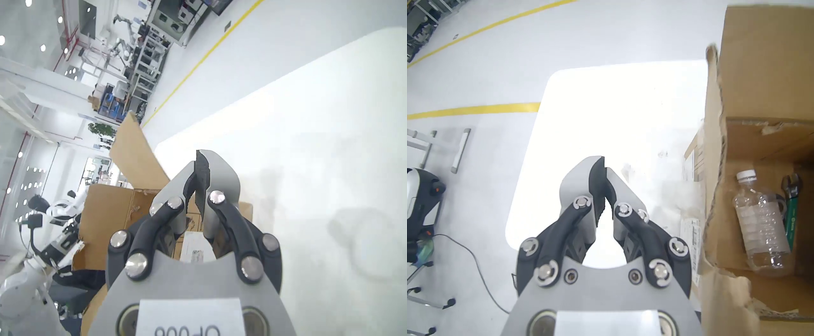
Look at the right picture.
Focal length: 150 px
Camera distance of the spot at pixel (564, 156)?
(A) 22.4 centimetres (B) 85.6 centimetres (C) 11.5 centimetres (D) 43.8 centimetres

D

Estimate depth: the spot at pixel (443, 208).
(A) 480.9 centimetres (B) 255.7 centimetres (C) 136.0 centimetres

C

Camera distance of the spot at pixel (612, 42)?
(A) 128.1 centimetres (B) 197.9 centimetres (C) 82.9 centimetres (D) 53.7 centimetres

A

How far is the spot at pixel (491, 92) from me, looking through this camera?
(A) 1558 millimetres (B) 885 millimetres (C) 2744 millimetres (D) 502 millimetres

A

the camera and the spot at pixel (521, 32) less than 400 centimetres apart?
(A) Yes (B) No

A

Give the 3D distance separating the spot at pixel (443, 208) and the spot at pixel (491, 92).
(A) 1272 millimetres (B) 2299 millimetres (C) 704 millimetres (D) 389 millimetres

A

